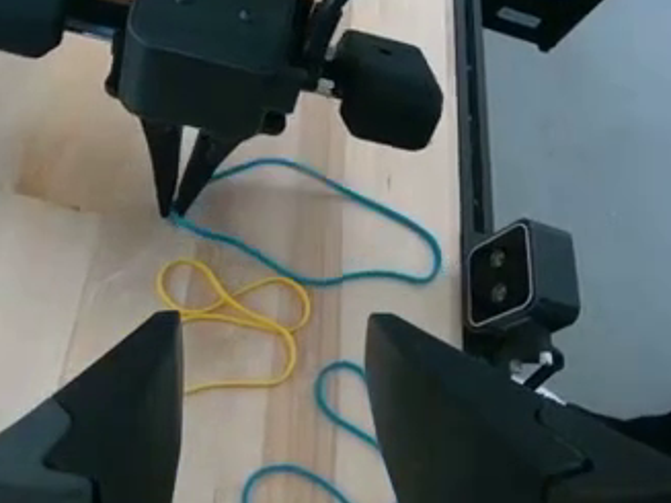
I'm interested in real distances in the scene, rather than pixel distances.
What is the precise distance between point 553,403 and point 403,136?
0.214m

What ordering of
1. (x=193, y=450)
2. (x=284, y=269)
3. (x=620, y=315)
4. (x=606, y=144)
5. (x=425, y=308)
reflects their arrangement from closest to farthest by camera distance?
(x=193, y=450)
(x=284, y=269)
(x=425, y=308)
(x=620, y=315)
(x=606, y=144)

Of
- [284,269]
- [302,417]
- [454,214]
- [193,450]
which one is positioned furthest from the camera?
[454,214]

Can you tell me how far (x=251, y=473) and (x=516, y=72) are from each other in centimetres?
158.4

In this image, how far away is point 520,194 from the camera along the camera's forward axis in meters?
1.543

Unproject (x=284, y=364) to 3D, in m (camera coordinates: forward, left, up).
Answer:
(0.305, 0.024, -0.051)

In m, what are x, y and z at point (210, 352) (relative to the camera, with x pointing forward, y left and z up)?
(0.293, 0.056, -0.045)

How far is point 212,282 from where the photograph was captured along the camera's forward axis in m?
0.306

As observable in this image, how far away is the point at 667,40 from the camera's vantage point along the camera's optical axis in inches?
78.35

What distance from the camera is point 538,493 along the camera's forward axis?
0.213 ft

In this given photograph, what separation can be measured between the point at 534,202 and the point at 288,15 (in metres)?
1.396

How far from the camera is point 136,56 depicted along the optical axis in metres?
0.204

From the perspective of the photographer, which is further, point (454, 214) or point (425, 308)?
point (454, 214)

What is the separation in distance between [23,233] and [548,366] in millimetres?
242

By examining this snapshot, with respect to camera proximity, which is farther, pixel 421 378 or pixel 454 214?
pixel 454 214

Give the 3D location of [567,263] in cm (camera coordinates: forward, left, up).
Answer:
(32.1, -10.2, -0.5)

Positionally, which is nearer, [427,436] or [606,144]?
[427,436]

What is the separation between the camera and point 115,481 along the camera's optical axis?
6.1 cm

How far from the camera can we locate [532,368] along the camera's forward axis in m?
0.326

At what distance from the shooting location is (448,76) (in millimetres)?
421

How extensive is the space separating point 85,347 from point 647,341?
4.774 feet

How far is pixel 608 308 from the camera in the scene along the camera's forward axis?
151.0 cm
